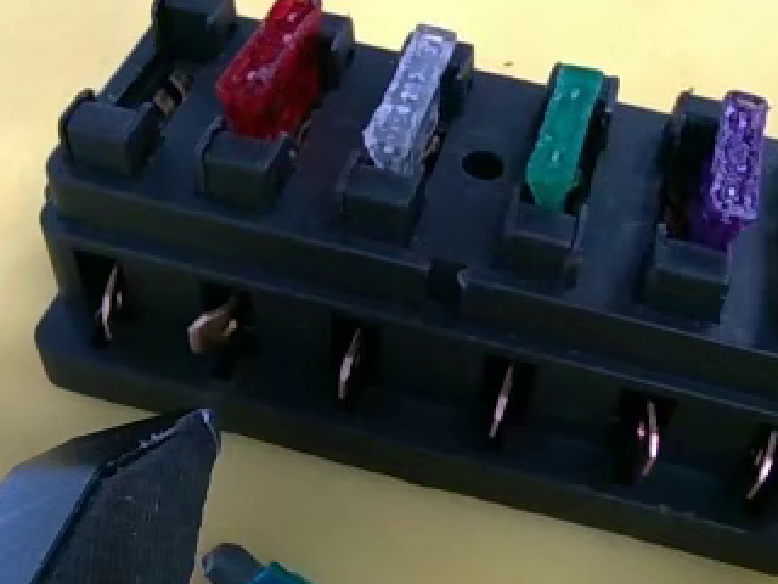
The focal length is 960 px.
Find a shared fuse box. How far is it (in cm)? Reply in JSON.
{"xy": [562, 300], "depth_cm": 10.1}
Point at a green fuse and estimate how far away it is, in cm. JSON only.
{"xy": [553, 173], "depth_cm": 10.2}
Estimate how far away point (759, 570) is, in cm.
11.6
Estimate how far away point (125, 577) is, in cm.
7.6
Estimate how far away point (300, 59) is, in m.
0.112
